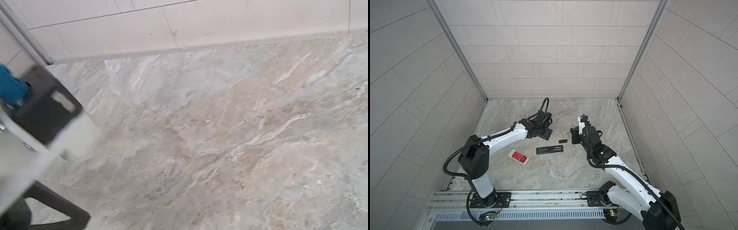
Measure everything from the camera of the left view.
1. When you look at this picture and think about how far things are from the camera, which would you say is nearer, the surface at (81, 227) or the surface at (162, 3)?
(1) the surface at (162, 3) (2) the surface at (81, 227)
2
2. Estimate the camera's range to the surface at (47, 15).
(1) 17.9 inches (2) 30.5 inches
2
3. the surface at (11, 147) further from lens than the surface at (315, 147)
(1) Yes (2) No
2
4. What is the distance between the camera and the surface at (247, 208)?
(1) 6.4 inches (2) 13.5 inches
2
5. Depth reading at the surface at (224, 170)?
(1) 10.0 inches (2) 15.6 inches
2
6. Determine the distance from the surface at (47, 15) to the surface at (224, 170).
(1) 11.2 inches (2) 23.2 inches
2
